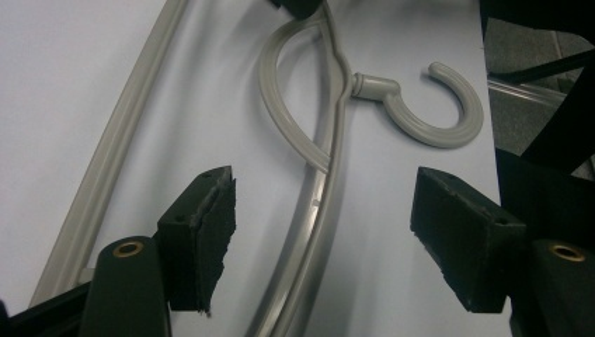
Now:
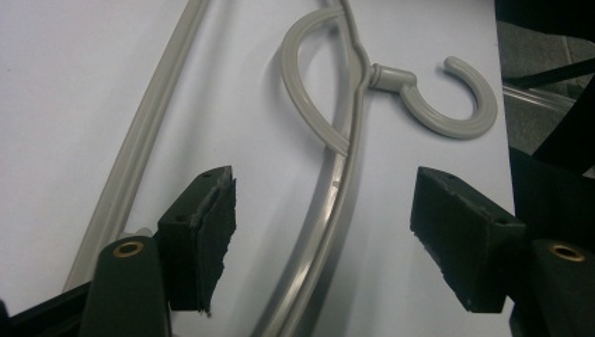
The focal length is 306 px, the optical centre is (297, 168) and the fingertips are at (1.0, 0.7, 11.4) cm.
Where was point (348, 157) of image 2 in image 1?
[329, 174]
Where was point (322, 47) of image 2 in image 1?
[302, 56]
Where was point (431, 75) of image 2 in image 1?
[415, 82]
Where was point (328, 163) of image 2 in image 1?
[308, 180]
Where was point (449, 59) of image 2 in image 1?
[434, 65]
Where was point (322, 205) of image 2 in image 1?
[302, 224]
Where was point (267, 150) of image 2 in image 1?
[246, 169]
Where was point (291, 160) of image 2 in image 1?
[272, 178]
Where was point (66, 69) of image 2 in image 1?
[37, 84]
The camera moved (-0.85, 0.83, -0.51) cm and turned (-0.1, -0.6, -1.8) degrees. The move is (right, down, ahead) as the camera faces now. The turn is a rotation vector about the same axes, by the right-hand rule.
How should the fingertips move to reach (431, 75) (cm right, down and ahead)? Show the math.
Same point in image 1: (415, 82)
Lens distortion: small
Without the rotation = (415, 82) rotated by (0.1, 0.6, 1.8) degrees = (421, 85)
Disparity in x = 421 - 431 = -10 px
Pixels from centre = 421 - 297 = 124 px
Depth = (focal length × move right - pixels from centre × move ahead) / disparity = (306 × (-0.85) - 124 × (-0.51)) / (-10) = (-260.1 - (-63.24)) / (-10) = -196.86 / (-10) = 19.7 cm
Right of the camera = (x - centre x) × depth / focal length = (431 - 297) × 19.7 / 306 = 8.6 cm
Down from the camera = (y - centre y) × depth / focal length = (75 - 168) × 19.7 / 306 = -6.0 cm
Offset = (right, down, depth) - fingertips = (8.6, -6.0, 19.7) - (1.0, 0.7, 11.4) = (7.6, -6.7, 8.3) cm
Between the fingers? no
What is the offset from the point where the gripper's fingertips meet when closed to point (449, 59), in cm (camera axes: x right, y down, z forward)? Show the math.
Same point in image 1: (434, 65)
Lens distortion: small
Without the rotation = (434, 65) rotated by (0.1, 0.6, 1.8) degrees = (441, 68)
Disparity in y = 68 - 59 = 9 px, too small to triangulate
Depth by eye ≈ 20.7 cm
Right of the camera ≈ 10.4 cm
Down from the camera ≈ -7.5 cm
Offset = (right, down, depth) - fingertips = (10.4, -7.5, 20.7) - (1.0, 0.7, 11.4) = (9.4, -8.2, 9.3) cm
Between the fingers? no
